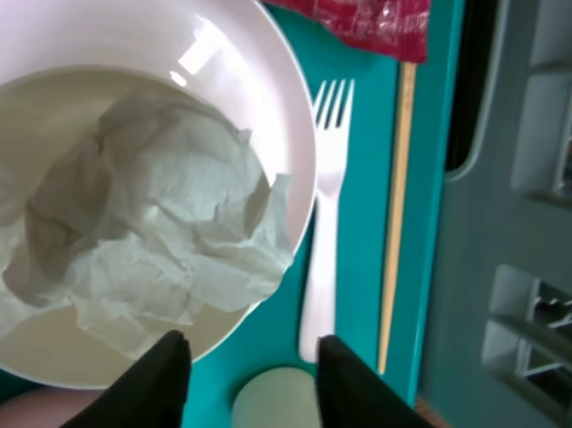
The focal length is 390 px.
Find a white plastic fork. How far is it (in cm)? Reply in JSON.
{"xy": [331, 123], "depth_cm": 18.9}
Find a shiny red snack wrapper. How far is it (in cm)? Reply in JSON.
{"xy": [377, 21], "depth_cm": 16.2}
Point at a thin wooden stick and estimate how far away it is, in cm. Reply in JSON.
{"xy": [406, 77], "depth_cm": 19.3}
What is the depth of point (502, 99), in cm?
17.1
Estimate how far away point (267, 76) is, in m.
0.16
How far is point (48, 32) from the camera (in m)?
0.15
